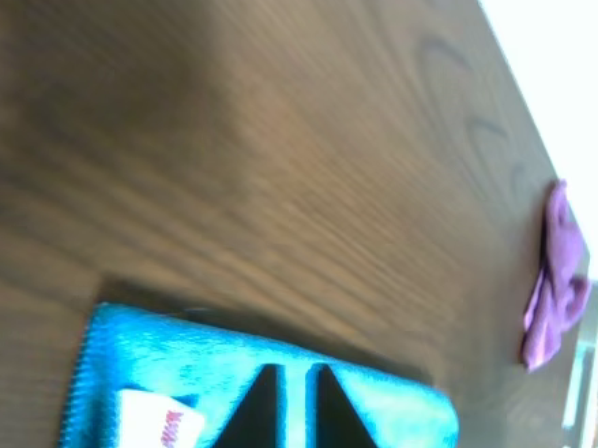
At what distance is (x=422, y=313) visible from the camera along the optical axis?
36.0 cm

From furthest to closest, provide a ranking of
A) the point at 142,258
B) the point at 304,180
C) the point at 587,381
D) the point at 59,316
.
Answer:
the point at 587,381, the point at 304,180, the point at 142,258, the point at 59,316

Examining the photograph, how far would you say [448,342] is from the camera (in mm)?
405

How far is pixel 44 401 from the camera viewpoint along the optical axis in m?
0.15

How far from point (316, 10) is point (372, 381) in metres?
0.22

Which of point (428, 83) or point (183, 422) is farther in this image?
point (428, 83)

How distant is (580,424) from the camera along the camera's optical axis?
1.06 metres

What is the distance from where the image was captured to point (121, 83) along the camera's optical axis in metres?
0.16

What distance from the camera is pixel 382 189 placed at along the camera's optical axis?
0.30 meters

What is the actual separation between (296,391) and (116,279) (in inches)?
4.39

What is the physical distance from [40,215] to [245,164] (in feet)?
0.30

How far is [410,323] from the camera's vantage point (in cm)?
34.6

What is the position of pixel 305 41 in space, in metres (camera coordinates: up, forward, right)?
(0.096, 0.234, 0.003)

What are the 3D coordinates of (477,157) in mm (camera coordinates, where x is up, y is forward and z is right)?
(63, 417, 167)

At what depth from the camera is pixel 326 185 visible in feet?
0.84

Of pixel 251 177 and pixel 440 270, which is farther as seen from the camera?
pixel 440 270

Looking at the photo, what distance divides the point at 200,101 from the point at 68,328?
0.10m

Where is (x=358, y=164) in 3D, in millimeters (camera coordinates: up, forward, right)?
(38, 278, 37)

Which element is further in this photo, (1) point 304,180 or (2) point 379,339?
(2) point 379,339

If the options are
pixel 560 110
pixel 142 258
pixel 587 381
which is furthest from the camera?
pixel 587 381

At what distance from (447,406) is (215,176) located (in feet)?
0.94

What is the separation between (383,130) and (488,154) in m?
0.19

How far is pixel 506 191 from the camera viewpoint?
1.584ft
